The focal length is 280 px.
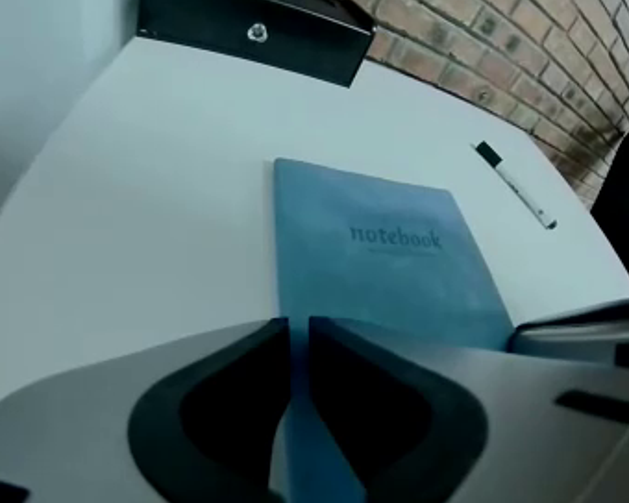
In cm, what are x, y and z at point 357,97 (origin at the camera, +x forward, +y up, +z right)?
(28.3, 17.3, 5.2)

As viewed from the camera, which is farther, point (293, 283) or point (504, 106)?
point (504, 106)

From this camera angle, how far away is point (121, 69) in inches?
6.36

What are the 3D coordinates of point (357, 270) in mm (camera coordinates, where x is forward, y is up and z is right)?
(151, -11, 23)

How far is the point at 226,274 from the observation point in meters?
0.13

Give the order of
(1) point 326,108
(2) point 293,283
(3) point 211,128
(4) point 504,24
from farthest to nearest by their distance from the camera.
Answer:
(4) point 504,24 > (1) point 326,108 > (3) point 211,128 > (2) point 293,283

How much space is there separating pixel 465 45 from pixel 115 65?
53.1cm

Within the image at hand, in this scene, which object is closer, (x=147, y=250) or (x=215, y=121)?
(x=147, y=250)

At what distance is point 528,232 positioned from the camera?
0.886 feet

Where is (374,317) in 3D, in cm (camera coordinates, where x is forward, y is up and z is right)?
(15.1, -3.5, 3.2)

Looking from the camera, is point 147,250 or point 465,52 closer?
point 147,250

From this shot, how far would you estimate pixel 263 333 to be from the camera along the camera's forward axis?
4.11 inches

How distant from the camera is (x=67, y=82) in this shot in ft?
0.47

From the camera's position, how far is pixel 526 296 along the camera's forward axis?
0.681 feet

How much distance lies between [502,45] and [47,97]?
665mm

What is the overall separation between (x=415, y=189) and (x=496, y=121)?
1.594 ft

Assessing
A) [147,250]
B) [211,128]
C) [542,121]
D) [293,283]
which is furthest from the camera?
[542,121]

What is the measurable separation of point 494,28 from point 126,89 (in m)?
0.57

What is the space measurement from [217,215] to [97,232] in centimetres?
5.9

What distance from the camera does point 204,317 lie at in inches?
4.49

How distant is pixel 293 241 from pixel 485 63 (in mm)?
550

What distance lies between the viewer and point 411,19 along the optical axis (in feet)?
1.08

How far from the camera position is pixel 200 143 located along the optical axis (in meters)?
0.16
